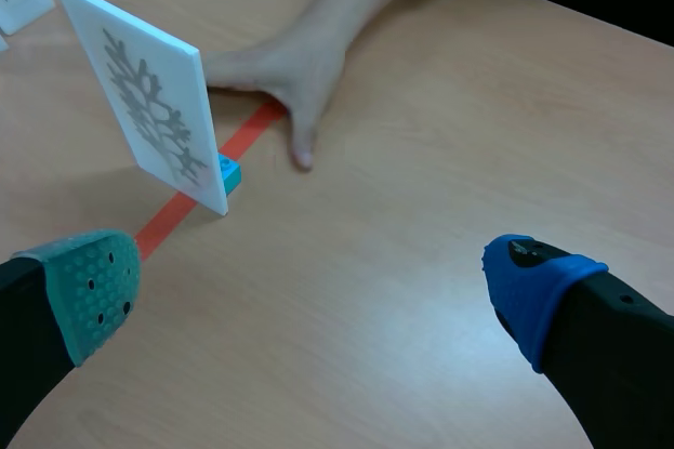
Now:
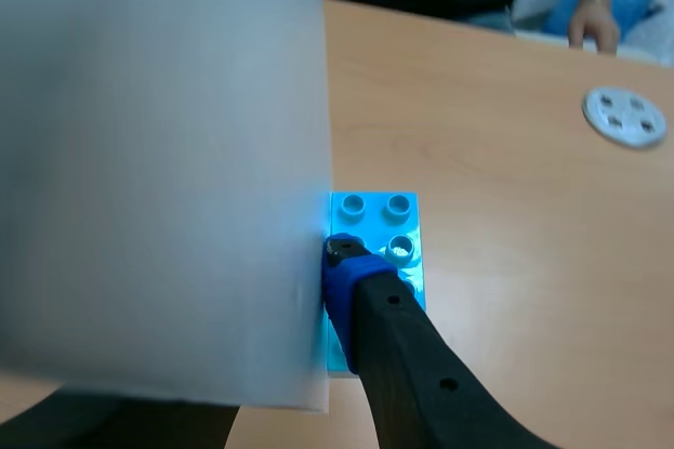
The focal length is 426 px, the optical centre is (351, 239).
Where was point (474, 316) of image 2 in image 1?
[625, 268]
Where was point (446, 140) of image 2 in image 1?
[627, 133]
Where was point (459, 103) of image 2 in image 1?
[644, 107]
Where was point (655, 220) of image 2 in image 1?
out of view
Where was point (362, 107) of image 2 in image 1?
[560, 92]
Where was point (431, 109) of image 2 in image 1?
[618, 106]
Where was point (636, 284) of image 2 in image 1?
out of view
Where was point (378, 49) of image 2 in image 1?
[580, 48]
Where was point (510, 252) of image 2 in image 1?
[666, 232]
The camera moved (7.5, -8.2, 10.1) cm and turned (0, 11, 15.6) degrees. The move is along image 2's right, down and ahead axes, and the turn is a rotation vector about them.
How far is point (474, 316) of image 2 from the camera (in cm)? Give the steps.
In image 1: (625, 268)
Lens distortion: small
Without the rotation = (625, 268) rotated by (0, -11, -15.6) degrees = (520, 208)
Shift in y = 208 − 316 = -108 px
Pixels from centre = 208 − 239 = -31 px
Depth = (focal length × move down − pixels from centre × move ahead) ÷ shift = (426 × (-8.2) − (-31) × 10.1) ÷ (-108) = (-3493.2 − (-313.1)) ÷ (-108) = -3180.1 ÷ (-108) = 29.4 cm
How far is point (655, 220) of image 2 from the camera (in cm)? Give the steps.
In image 1: out of view, so can't triangulate
Depth by eye ≈ 35.9 cm
